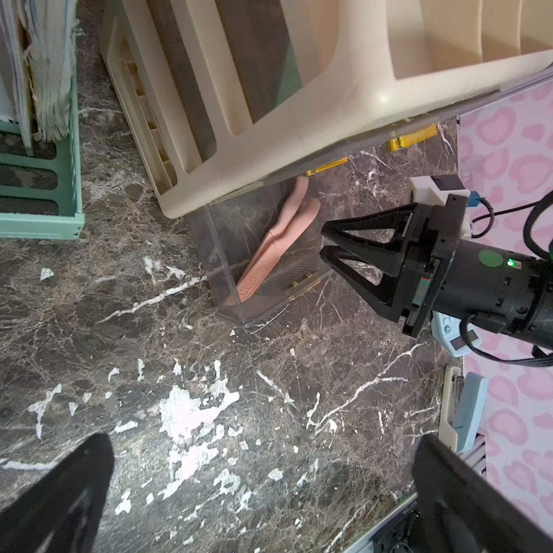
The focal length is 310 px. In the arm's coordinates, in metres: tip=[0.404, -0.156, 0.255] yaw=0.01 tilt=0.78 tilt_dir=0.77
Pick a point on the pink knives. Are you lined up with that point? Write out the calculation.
Pink knives: pixel (279, 240)
Spot straight below the gripper: (113, 342)
Offset right in the image ≈ 0.176 m
Offset up in the image ≈ 0.099 m
Image right, in the arm's axes = (cos(yaw), sin(yaw)) = (cos(0.01), sin(0.01)) = (1.000, 0.010)
Image up, in the arm's axes = (-sin(yaw), cos(yaw)) = (-0.010, 1.000)
Move = offset right × image right + offset up × image up = 0.176 × (1.000, 0.010) + 0.099 × (-0.010, 1.000) = (0.175, 0.101) m
Goal = tip + move = (0.404, -0.156) + (0.175, 0.101) = (0.579, -0.055) m
Length of the move = √(0.175² + 0.101²) = 0.202 m
Lined up (within 0.02 m)? 0.202 ≥ 0.02, so no
